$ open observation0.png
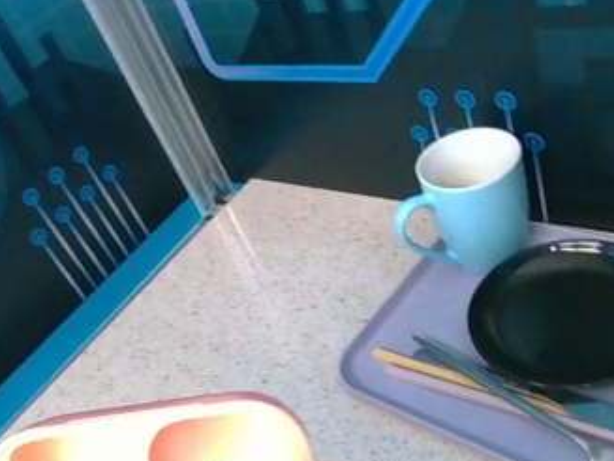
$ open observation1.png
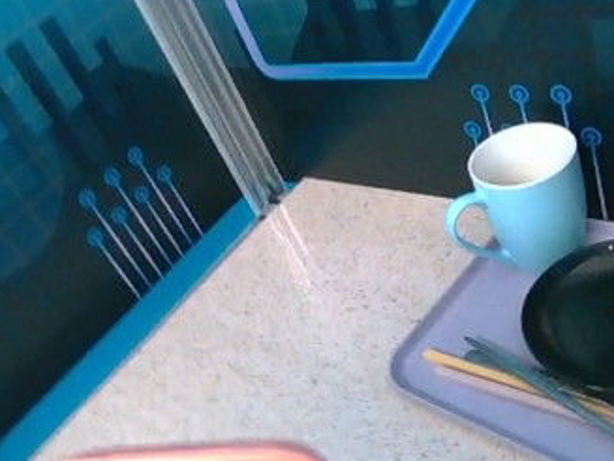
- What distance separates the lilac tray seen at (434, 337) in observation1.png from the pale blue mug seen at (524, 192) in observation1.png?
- about 140mm
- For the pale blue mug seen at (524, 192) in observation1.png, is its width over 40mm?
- yes
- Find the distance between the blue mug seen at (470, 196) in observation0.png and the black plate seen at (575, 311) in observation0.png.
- about 117mm
